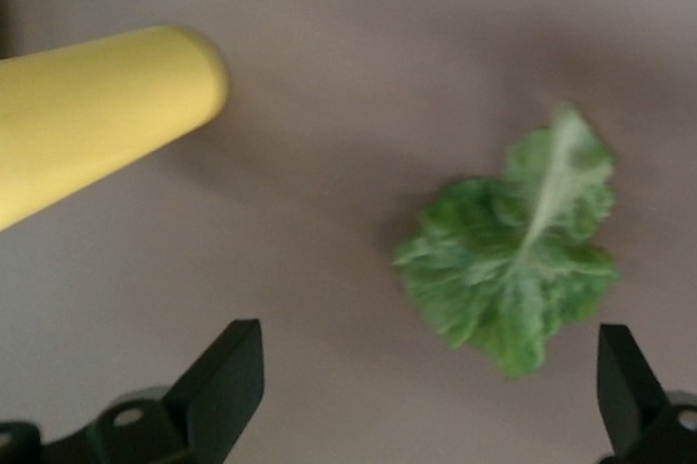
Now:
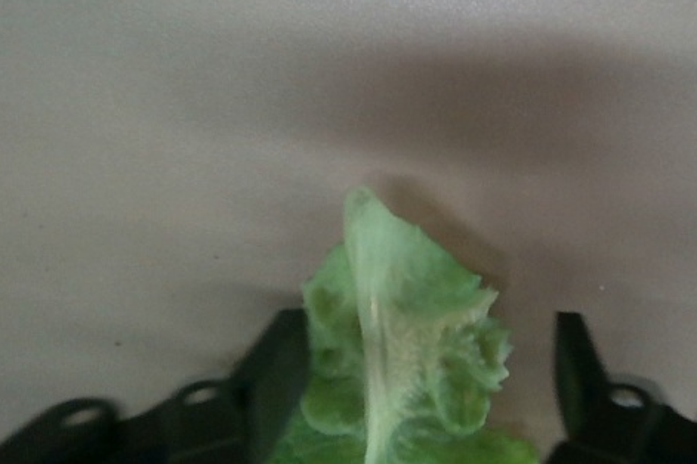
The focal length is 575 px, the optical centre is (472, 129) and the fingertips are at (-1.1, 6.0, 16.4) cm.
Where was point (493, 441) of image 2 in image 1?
[590, 249]
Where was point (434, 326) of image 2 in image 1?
[578, 180]
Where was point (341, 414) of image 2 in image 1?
[514, 216]
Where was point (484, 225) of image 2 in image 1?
[614, 134]
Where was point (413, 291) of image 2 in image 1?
[575, 158]
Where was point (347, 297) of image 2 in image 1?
[534, 156]
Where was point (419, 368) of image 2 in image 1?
[564, 200]
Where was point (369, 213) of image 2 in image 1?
[569, 115]
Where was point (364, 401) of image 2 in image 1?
[530, 211]
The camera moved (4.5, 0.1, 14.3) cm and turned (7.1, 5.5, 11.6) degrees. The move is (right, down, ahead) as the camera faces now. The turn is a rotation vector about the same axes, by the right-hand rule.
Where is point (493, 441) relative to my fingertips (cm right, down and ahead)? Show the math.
Same point in image 1: (590, 249)
Lens distortion: small
Without the rotation = (590, 249) rotated by (-7.1, -5.5, -11.6) degrees = (566, 301)
Shift in y = 301 - 441 = -140 px
Pixels from centre = 301 - 129 = 172 px
Depth = (focal length · move down - pixels from centre · move ahead) / shift = (575 · 0.1 - 172 · 14.3) / (-140) = (57.5 - 2459.6) / (-140) = -2402.1 / (-140) = 17.2 cm
Right of the camera = (x - centre x) · depth / focal length = (493 - 472) · 17.2 / 575 = 0.6 cm
Down from the camera = (y - centre y) · depth / focal length = (441 - 129) · 17.2 / 575 = 9.3 cm
Offset = (right, down, depth) - fingertips = (0.6, 9.3, 17.2) - (-1.1, 6.0, 16.4) = (1.7, 3.3, 0.8) cm
Would the fingertips close on that exact spot? no
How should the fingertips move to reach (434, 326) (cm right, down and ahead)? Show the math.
Same point in image 1: (578, 180)
Lens distortion: small
Without the rotation = (578, 180) rotated by (-7.1, -5.5, -11.6) degrees = (539, 234)
Shift in x = 539 - 434 = 105 px
Pixels from centre = 539 - 472 = 67 px
Depth = (focal length · move right - pixels from centre · move ahead) / shift = (575 · 4.5 - 67 · 14.3) / 105 = (2587.5 - 958.1) / 105 = 1629.4 / 105 = 15.5 cm
Right of the camera = (x - centre x) · depth / focal length = (434 - 472) · 15.5 / 575 = -1.0 cm
Down from the camera = (y - centre y) · depth / focal length = (326 - 129) · 15.5 / 575 = 5.3 cm
Offset = (right, down, depth) - fingertips = (-1.0, 5.3, 15.5) - (-1.1, 6.0, 16.4) = (0.1, -0.7, -0.9) cm
Would the fingertips close on that exact spot? yes
